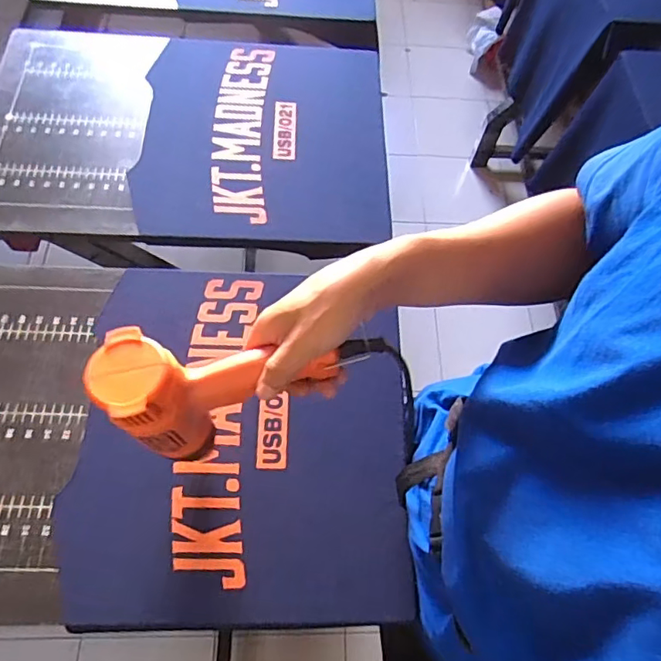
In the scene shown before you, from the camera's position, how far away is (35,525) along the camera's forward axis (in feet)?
1.800

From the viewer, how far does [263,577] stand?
54.8cm

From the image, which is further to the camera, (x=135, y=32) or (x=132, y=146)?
(x=135, y=32)

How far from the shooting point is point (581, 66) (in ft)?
3.670

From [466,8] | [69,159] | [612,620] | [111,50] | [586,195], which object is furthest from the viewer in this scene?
[466,8]

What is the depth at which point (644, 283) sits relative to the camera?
0.923 feet

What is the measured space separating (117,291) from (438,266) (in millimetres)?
434

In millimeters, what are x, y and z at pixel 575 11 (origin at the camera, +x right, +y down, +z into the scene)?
(670, -872, 1453)

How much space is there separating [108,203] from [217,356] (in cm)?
29.0

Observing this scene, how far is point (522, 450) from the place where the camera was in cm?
36.8

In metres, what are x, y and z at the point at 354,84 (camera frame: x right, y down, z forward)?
(0.040, -0.422, 0.913)

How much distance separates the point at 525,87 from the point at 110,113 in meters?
1.366

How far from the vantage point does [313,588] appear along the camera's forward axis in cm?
54.8

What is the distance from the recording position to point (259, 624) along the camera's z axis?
0.527 metres

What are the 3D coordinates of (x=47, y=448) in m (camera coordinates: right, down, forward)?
(-0.311, 0.129, 0.584)

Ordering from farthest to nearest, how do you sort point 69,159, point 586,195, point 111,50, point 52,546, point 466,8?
point 466,8, point 111,50, point 69,159, point 52,546, point 586,195

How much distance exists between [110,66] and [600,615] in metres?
0.973

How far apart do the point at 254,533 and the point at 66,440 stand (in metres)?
0.234

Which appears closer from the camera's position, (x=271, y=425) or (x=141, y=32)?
(x=271, y=425)

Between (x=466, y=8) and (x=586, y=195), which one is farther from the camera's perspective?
(x=466, y=8)

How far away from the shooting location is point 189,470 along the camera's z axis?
1.918ft

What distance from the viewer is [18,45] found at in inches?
34.99

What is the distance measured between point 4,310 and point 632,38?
3.908ft
